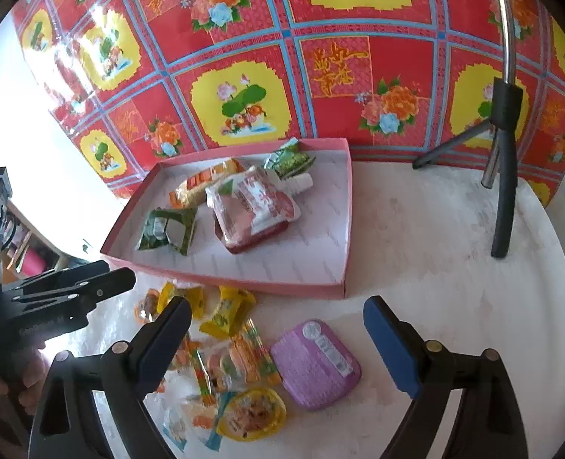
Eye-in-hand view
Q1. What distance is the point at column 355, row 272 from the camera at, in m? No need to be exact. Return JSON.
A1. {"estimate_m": 0.18}

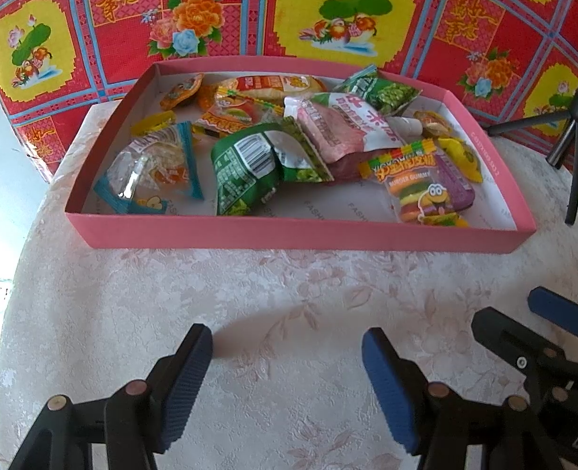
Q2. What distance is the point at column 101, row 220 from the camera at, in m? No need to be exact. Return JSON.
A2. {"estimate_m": 0.11}

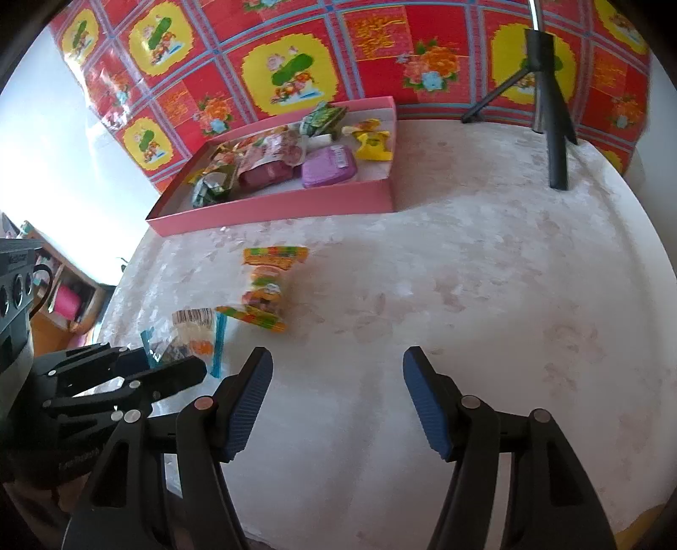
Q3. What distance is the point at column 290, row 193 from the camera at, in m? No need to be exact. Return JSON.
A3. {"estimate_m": 0.18}

